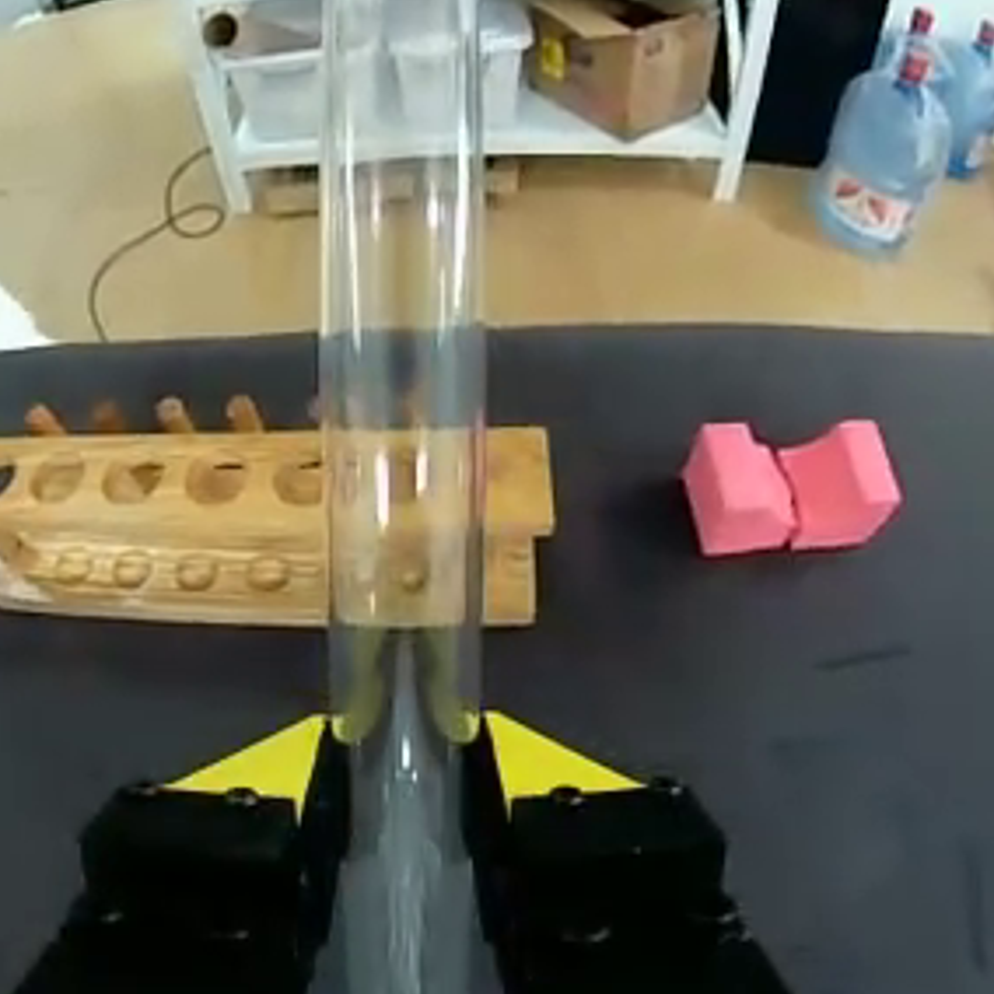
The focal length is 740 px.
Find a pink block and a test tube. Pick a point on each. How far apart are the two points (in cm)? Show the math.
Pink block: at (841, 477), depth ~ 27.3 cm
Test tube: at (397, 355), depth ~ 8.8 cm
Offset across the image ~ 17.6 cm
Depth offset = 27.3 - 8.8 = 18.5 cm
Straight-line distance = sqrt(offset across the image**2 + depth offset**2) = sqrt(17.6**2 + 18.5**2) = 25.5 cm
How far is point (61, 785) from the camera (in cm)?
25.2
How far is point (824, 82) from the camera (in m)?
1.421
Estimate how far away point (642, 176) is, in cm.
162.6
